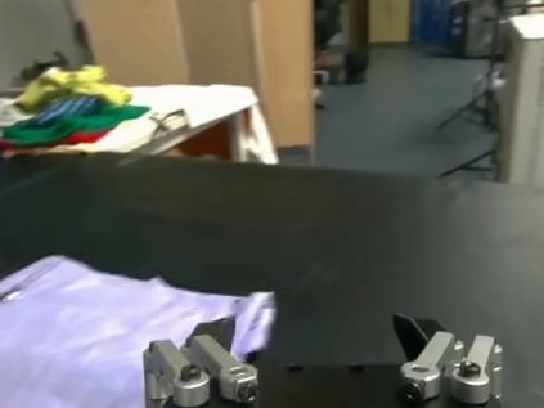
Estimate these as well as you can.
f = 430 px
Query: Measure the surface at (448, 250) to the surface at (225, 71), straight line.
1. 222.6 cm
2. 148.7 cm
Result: 1.
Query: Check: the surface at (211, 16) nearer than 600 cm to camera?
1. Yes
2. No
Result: 1.
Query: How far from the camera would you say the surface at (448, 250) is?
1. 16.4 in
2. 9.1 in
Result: 1.
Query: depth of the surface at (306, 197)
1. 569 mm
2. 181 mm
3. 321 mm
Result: 1.
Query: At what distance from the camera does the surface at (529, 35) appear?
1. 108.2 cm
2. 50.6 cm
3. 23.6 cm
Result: 1.
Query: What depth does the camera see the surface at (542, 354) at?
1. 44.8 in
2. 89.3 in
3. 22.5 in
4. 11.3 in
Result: 4.
